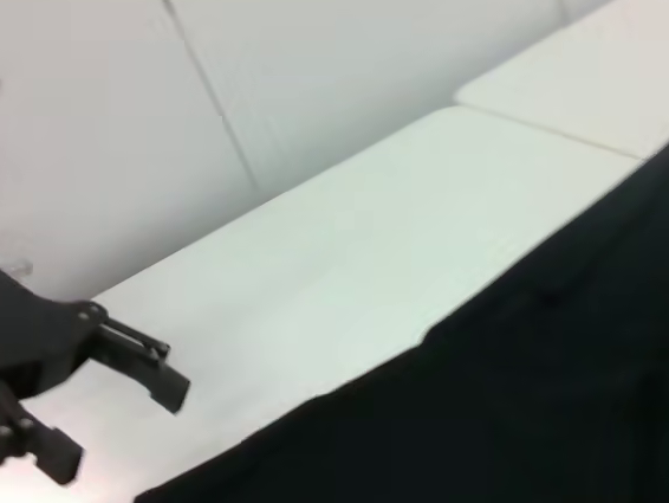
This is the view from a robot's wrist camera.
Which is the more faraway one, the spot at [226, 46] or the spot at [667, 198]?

the spot at [226, 46]

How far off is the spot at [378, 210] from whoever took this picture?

59.6 cm

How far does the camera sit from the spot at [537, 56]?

74.8 cm

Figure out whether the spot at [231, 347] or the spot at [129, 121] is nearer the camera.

the spot at [231, 347]

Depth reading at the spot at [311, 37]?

71.2 cm

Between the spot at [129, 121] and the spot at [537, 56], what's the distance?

41.8 cm

